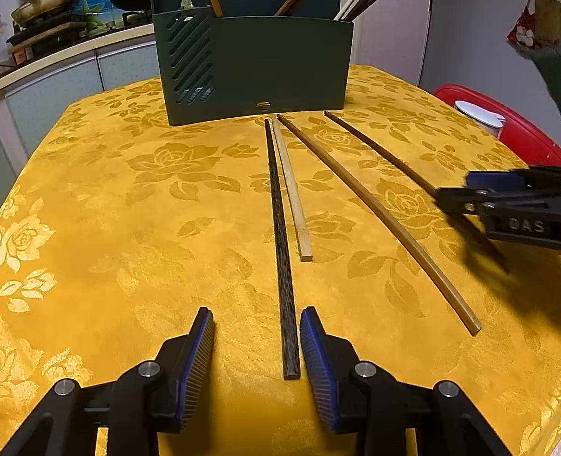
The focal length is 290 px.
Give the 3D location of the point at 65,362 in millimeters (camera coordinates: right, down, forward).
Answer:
(-105, 65, 100)

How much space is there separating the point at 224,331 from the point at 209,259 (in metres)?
0.045

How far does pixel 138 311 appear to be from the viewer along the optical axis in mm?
127

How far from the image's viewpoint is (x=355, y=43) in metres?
0.731

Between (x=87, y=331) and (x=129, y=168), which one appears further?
(x=129, y=168)

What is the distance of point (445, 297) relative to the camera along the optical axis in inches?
5.54

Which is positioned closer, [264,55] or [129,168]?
[129,168]

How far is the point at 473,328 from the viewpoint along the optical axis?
0.123 m

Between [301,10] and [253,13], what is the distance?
5.8 centimetres

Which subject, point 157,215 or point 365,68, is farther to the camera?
point 365,68

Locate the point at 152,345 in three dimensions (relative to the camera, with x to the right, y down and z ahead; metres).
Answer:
(-0.058, 0.054, 0.115)

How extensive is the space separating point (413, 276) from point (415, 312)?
24 millimetres

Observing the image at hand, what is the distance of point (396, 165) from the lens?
24.1cm

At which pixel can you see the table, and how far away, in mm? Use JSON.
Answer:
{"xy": [106, 226], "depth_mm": 169}

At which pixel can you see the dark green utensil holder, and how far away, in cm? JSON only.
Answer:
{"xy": [255, 63], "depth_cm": 26.0}

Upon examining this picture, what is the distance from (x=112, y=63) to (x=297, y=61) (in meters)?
0.777

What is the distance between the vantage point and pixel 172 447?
0.082 m

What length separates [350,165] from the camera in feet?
0.761

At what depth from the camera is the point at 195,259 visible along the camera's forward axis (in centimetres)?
15.3
